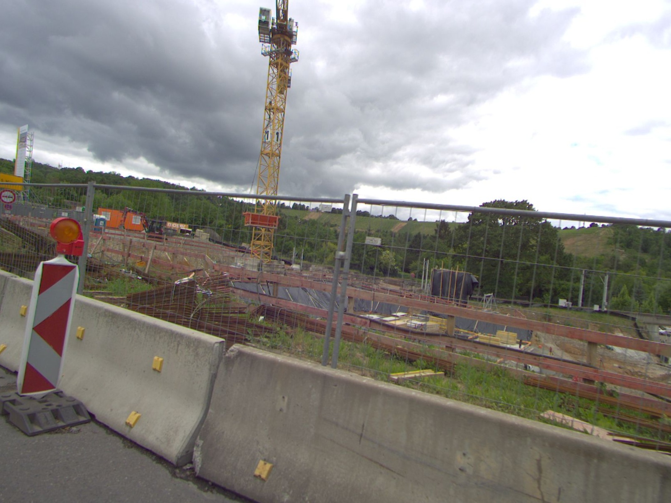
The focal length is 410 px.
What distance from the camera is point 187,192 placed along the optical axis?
4.15 meters

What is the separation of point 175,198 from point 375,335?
4.50 meters

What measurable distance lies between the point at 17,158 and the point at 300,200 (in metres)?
45.7

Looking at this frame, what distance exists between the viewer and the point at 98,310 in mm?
7937

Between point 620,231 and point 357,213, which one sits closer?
point 620,231

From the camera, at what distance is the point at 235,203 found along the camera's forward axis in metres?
3.75

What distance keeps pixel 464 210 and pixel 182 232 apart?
2793 inches

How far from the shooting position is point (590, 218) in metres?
2.49

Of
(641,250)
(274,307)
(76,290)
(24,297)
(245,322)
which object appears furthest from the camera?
(274,307)

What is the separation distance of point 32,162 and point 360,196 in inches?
1815

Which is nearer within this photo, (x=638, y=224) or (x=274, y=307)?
(x=638, y=224)

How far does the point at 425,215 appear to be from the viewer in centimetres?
289

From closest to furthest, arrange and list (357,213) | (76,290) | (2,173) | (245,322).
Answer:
(357,213), (76,290), (245,322), (2,173)

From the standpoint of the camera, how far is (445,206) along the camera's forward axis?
2850 mm

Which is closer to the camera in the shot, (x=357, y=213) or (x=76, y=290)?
(x=357, y=213)

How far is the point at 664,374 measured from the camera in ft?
170

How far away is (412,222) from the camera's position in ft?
9.58

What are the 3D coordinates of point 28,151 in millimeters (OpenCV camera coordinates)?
(-28170, -8831, 38696)

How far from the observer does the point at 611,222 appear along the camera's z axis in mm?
2415

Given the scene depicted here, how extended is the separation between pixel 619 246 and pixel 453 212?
0.99 metres

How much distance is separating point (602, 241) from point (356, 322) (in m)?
5.46

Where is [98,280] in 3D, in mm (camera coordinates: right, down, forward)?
(-6007, 713, 10559)

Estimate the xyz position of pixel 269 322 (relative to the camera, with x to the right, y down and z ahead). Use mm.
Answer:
(-1208, 1251, 7488)
